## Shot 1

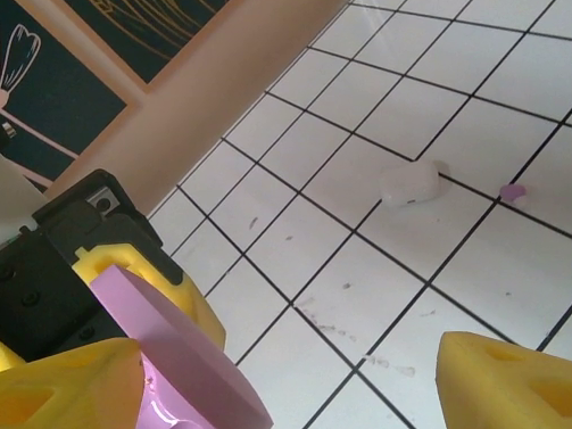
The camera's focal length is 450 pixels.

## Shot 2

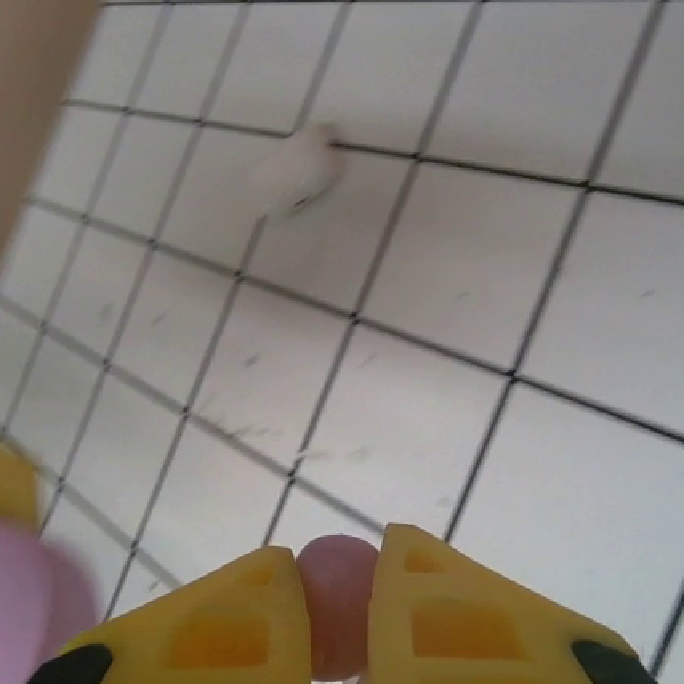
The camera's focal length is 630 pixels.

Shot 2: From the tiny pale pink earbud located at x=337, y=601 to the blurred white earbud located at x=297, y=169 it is 347 mm.
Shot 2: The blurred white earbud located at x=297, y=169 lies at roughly 393 mm from the camera.
